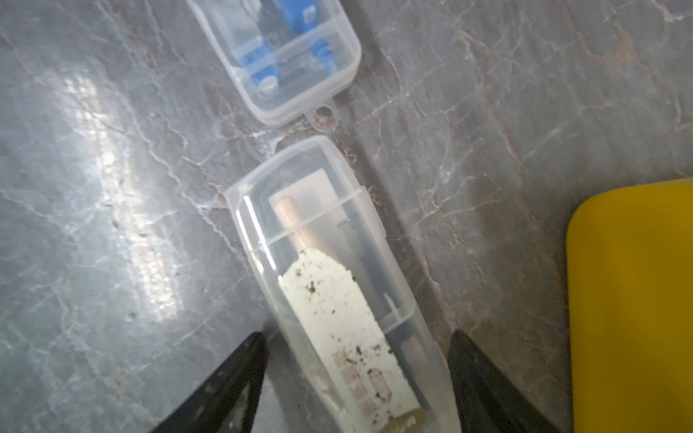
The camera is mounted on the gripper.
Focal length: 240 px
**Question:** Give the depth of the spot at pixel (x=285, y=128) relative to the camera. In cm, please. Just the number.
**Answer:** 8.7

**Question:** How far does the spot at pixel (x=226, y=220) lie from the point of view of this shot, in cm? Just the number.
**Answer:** 8.8

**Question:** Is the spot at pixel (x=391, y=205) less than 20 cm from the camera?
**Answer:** yes

